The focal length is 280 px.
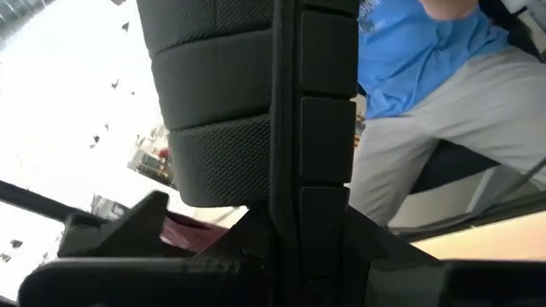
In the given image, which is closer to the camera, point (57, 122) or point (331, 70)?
point (331, 70)

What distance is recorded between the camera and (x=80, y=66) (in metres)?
3.441

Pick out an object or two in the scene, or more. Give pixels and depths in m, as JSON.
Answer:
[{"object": "seated person", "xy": [432, 47], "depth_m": 0.876}]

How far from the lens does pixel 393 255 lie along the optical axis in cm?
6.0

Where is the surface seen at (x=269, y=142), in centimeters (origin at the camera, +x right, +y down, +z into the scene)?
(-0.1, -0.3, 8.6)

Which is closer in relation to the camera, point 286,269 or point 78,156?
point 286,269

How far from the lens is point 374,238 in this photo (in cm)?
6.8

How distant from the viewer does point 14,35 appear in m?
3.192

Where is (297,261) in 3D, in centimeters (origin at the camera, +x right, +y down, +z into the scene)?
(0.7, 3.0, 8.0)

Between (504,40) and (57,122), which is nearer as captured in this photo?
(504,40)

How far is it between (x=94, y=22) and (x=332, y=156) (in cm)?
445.7

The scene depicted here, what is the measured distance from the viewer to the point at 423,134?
945 mm

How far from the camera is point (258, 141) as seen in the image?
0.285 feet

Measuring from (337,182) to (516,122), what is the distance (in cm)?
87.0

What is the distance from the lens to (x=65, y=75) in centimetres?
336.2

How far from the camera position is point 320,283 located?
0.267 feet

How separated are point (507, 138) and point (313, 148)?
889 millimetres

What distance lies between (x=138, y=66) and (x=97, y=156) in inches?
50.37
